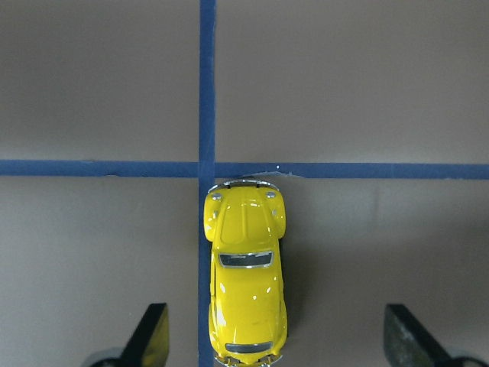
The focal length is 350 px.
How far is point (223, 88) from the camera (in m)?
0.219
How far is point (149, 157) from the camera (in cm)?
22.0
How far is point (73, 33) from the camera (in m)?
0.215
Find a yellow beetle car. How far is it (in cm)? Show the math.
Location: (243, 209)
Opposite edges: (211, 273), (281, 272)
Size in pixels = √((281 - 211)² + (273 - 272)²) = 70 px
Actual size ≈ 3.8 cm
Depth = focal length × actual size / size in pixels = 350 × 3.8 / 70 = 19.0 cm
